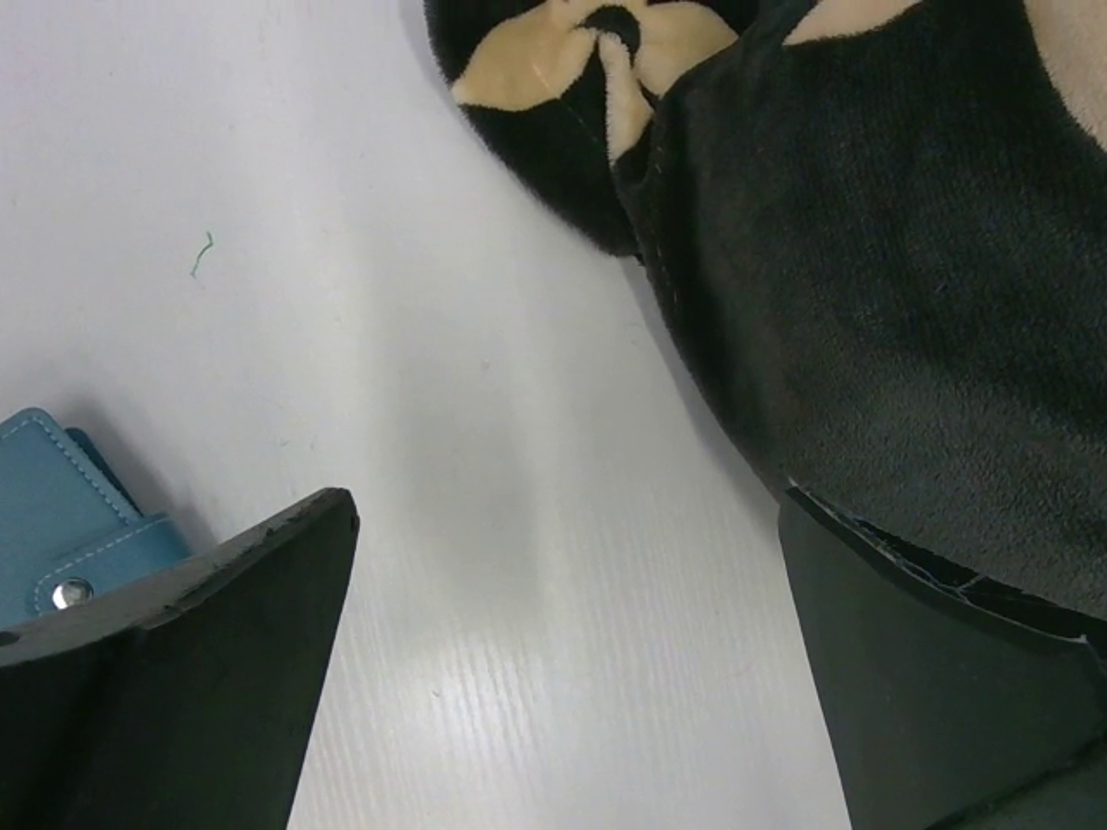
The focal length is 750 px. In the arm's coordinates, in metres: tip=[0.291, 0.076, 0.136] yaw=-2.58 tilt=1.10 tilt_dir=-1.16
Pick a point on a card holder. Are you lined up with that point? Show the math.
Card holder: pixel (12, 535)
Going straight down, the gripper lands at: (467, 527)
Error right in the image ≈ -0.134 m
Error up in the image ≈ -0.005 m
Image right, in the arm's axes = (cos(yaw), sin(yaw)) = (cos(-2.58), sin(-2.58)) = (-0.846, -0.533)
Image up, in the arm's axes = (-sin(yaw), cos(yaw)) = (0.533, -0.846)
Move = error right * image right + error up * image up = -0.134 * (-0.846, -0.533) + (-0.005) * (0.533, -0.846) = (0.111, 0.076) m
Goal = tip + move = (0.291, 0.076) + (0.111, 0.076) = (0.402, 0.152) m
Length of the move = sqrt(0.111^2 + 0.076^2) = 0.135 m
Lined up (within 0.02 m)? 0.135 >= 0.02, so no
